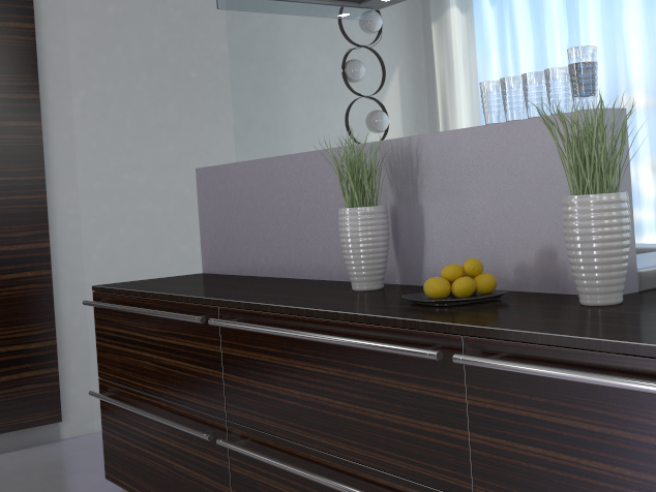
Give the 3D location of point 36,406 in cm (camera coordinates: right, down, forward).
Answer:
(-144, 79, 474)

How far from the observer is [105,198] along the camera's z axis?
16.3ft

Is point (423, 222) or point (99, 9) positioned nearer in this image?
point (423, 222)

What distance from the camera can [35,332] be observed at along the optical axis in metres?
4.73

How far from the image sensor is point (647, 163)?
5443mm

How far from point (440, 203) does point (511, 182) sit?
0.30 metres

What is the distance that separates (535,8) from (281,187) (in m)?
3.48

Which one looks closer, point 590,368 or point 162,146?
point 590,368

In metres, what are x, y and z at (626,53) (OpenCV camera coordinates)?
(1.87, -1.21, 5.56)

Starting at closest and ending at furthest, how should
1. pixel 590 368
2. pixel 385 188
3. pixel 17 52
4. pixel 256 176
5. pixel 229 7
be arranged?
pixel 590 368 → pixel 385 188 → pixel 256 176 → pixel 229 7 → pixel 17 52

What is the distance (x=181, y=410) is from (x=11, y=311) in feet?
6.33

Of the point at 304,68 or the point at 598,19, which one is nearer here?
the point at 598,19

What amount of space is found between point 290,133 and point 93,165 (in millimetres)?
1950

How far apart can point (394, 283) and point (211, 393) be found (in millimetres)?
654

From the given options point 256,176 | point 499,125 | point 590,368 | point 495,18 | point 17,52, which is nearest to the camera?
point 590,368

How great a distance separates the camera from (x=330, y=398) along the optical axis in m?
2.31

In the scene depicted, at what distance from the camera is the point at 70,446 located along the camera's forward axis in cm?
471

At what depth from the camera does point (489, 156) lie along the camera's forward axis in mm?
2429

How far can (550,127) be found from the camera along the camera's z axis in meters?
2.07

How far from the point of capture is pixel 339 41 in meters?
6.83

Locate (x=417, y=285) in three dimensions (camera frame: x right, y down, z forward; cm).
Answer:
(27, 12, 273)

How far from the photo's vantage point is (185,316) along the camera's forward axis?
2.88 meters

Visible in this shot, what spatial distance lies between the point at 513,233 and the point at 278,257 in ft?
4.05
